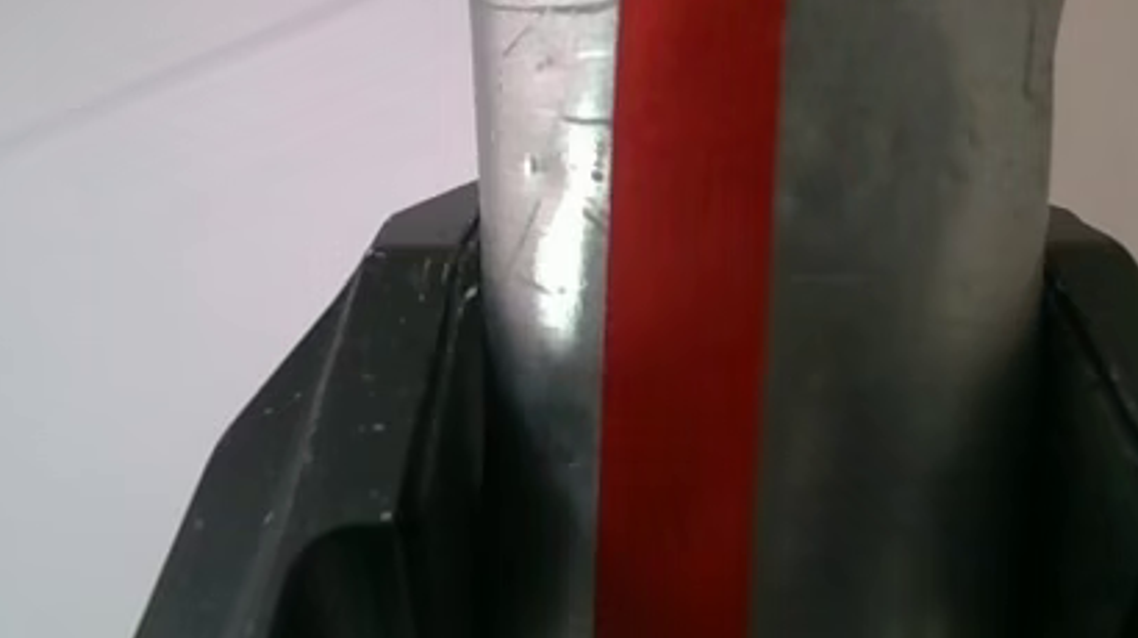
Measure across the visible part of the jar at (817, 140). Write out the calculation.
Physical size: about 3.6 cm
Endpoints: (477, 146), (1049, 137)
Apparent size = sqrt((1049 - 477)^2 + (146 - 137)^2) = 572 px
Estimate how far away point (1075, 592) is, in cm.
6.7
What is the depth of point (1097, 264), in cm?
7.3
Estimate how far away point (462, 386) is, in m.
0.067
